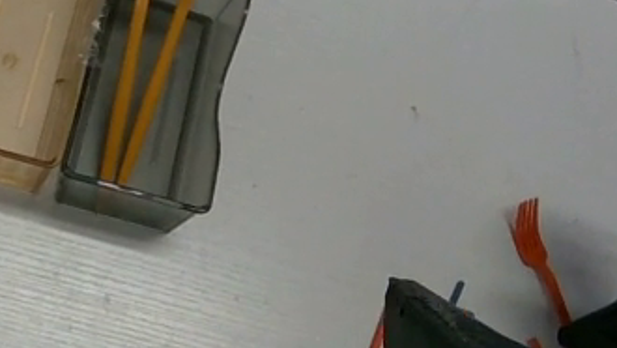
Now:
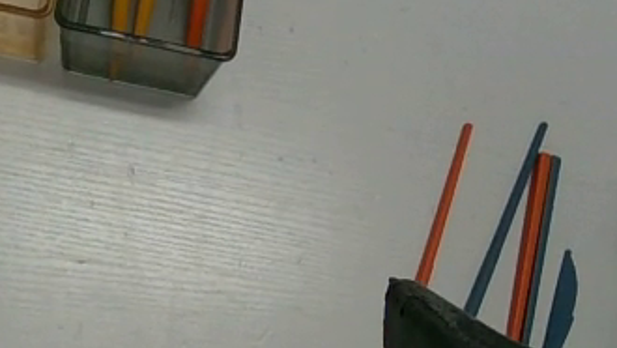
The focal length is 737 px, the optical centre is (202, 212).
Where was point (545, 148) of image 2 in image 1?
[461, 303]
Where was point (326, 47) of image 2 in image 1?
[282, 202]
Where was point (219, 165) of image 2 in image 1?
[184, 300]
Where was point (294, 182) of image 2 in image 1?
[247, 319]
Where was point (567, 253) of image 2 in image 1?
out of view
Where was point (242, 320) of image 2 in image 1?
out of view
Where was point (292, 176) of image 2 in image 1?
[246, 314]
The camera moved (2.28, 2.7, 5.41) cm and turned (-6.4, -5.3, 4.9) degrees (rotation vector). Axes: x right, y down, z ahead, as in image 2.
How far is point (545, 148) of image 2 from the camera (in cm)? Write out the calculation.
In image 1: (461, 303)
Lens distortion: small
Without the rotation = (461, 303) rotated by (6.4, 5.3, -4.9) degrees = (542, 196)
Shift in y = 196 − 148 = 48 px
Pixels from centre = 196 − 212 = -16 px
Depth = (focal length × move down − pixels from centre × move ahead) ÷ shift = (737 × 2.7 − (-16) × 5.41) ÷ 48 = (1989.9 − (-86.56)) ÷ 48 = 2076.46 ÷ 48 = 43.3 cm
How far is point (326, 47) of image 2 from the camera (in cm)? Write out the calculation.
In image 1: (282, 202)
Lens distortion: small
Without the rotation = (282, 202) rotated by (6.4, 5.3, -4.9) degrees = (348, 109)
Shift in y = 109 − 47 = 62 px
Pixels from centre = 109 − 212 = -103 px
Depth = (focal length × move down − pixels from centre × move ahead) ÷ shift = (737 × 2.7 − (-103) × 5.41) ÷ 62 = (1989.9 − (-557.23)) ÷ 62 = 2547.13 ÷ 62 = 41.1 cm
